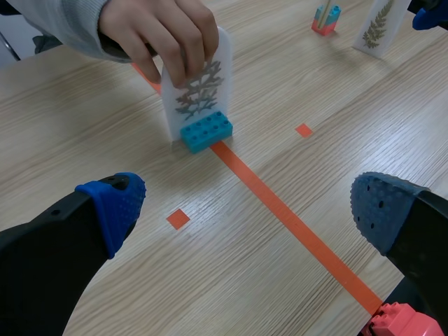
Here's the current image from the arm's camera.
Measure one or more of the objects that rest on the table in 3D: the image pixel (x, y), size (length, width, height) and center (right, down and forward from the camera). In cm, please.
blue toy brick: [198, 136]; [6.5, 3.4, 2.5]; [-2.2, -4.3, 37.0] cm

